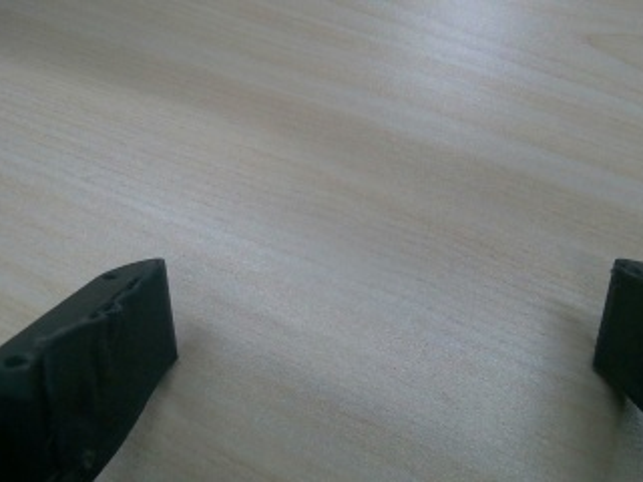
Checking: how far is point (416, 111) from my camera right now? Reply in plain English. Close to 13.3 cm.
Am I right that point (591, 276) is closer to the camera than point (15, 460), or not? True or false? false
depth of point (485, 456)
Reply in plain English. 9.2 cm.
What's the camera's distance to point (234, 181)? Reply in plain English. Estimated at 12.5 cm.
